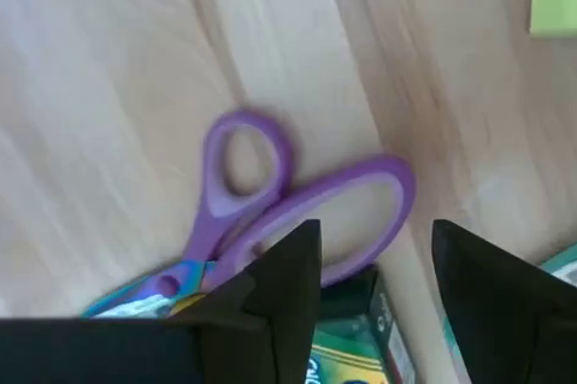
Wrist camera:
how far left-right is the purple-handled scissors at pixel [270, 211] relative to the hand Left: 1.4 inches
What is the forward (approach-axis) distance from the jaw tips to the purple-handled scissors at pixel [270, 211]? 1.3 inches
